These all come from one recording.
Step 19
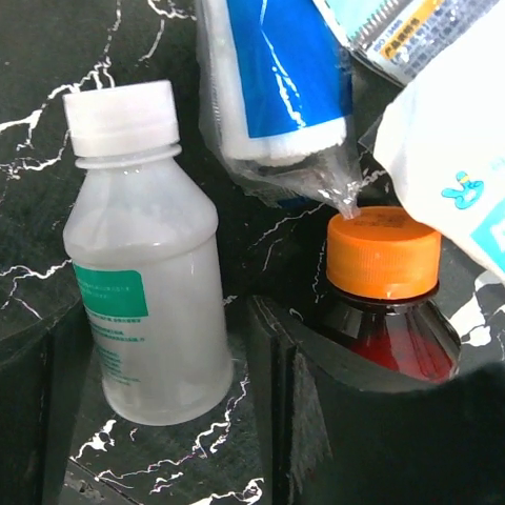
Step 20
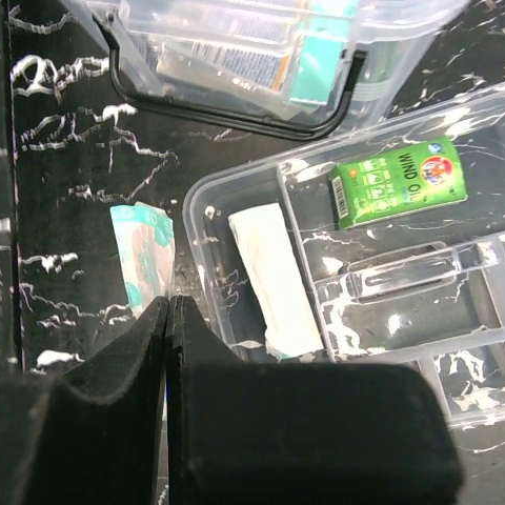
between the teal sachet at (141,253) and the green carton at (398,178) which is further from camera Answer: green carton
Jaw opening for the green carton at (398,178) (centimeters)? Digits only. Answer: 3.3
